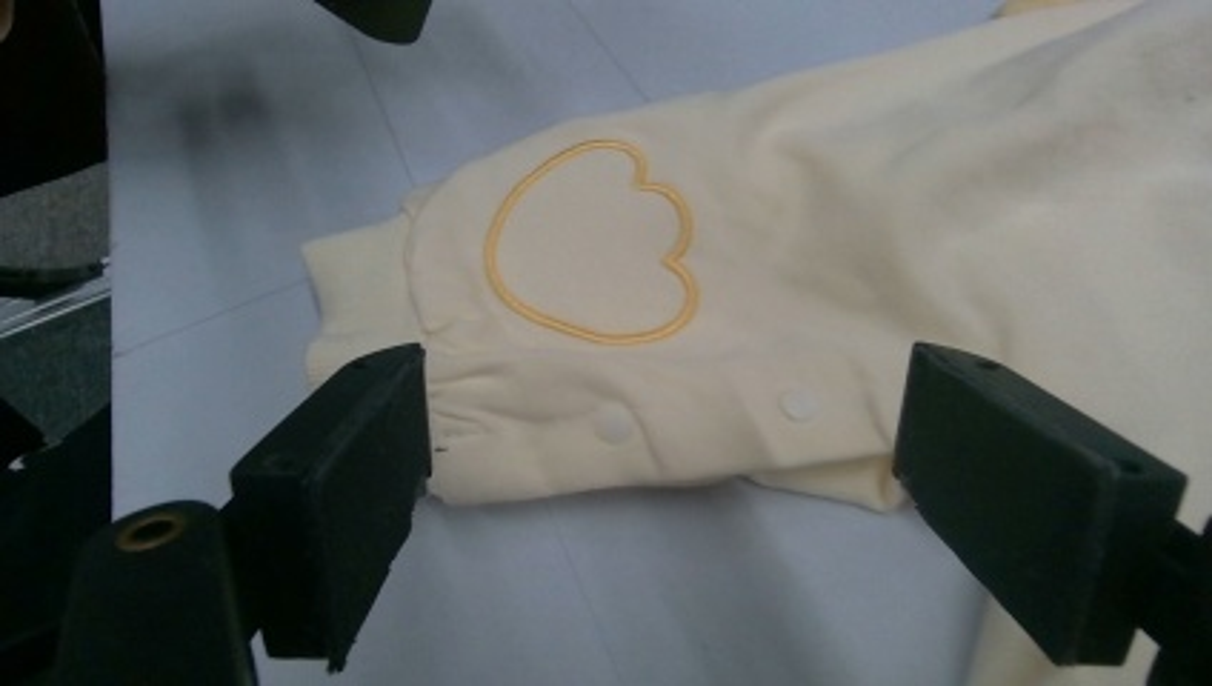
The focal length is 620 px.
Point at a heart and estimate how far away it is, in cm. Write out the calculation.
Location: (573, 330)
Edge pixels: (487, 242), (690, 242)
Apparent size = 690 − 487 = 203 px
True size ≈ 5.6 cm
Depth = focal length × true size ÷ apparent size = 620 × 5.6 ÷ 203 = 17.1 cm
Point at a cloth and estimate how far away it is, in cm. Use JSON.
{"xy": [667, 281], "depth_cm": 16.9}
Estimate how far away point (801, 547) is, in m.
0.148
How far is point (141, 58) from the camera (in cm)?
27.5
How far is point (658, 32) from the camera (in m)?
0.256
